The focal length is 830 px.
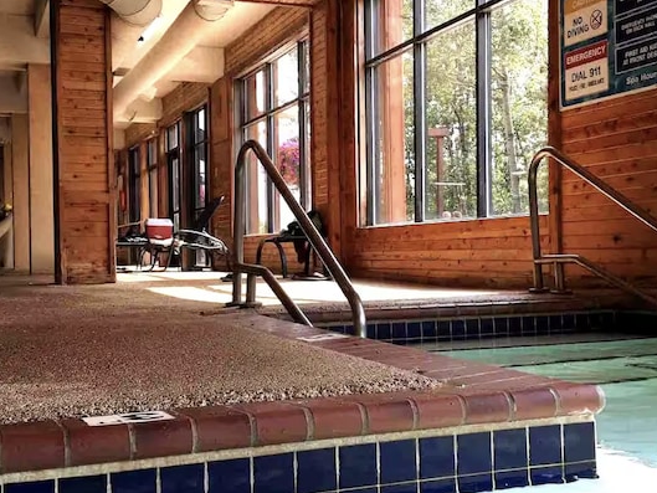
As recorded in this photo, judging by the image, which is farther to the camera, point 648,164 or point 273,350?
point 648,164

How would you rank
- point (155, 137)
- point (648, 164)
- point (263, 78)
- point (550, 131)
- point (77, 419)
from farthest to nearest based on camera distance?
point (155, 137)
point (263, 78)
point (550, 131)
point (648, 164)
point (77, 419)

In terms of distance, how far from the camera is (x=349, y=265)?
30.8 ft

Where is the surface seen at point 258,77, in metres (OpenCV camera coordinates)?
(-1.03, -2.50, 12.35)

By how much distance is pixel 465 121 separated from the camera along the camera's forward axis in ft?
23.9

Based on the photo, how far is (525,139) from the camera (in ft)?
21.4

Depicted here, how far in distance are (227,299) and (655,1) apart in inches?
128

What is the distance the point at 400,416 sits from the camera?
5.77 feet

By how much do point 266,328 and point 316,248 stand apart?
1.28 ft

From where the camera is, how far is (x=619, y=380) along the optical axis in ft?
11.0

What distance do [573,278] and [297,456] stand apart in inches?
177

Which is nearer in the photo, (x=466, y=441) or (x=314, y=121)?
(x=466, y=441)

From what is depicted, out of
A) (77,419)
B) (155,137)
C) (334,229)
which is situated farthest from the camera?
(155,137)

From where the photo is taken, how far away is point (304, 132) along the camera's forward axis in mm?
10895

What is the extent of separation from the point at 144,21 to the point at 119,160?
1480cm

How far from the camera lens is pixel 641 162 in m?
5.13

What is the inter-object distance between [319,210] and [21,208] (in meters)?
5.98

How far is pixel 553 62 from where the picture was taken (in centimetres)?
601

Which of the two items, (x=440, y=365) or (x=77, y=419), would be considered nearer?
(x=77, y=419)

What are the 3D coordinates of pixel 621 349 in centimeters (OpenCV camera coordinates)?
(152, 53, 426)

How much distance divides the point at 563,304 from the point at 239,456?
370cm

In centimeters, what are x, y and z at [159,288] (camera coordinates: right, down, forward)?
(-134, 33, 663)

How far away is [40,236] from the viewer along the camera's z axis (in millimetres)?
10706
